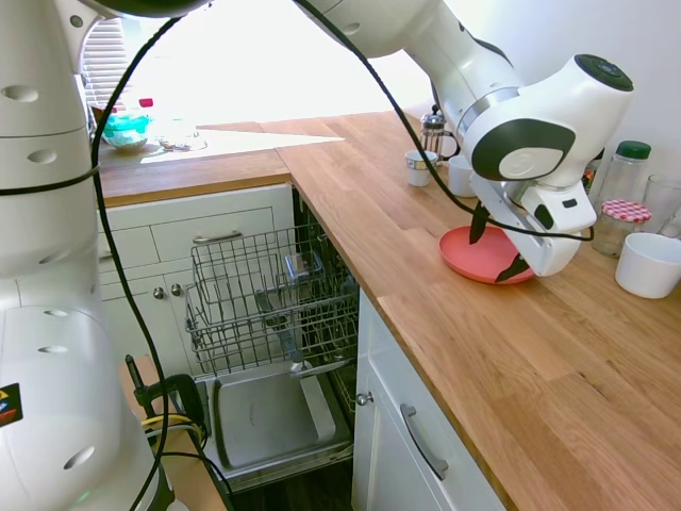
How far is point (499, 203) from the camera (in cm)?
61.0
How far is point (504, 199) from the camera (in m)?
0.599
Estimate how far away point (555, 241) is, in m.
0.516
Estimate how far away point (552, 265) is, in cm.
54.0
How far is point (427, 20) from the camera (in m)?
0.312
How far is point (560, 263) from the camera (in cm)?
54.3
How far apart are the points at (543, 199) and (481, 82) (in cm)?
16.3
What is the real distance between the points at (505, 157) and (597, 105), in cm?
10.1
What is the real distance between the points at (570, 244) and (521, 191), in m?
0.092
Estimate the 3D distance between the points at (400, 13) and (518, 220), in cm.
37.5
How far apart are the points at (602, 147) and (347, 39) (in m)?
0.328
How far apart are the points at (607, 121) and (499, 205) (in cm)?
19.6
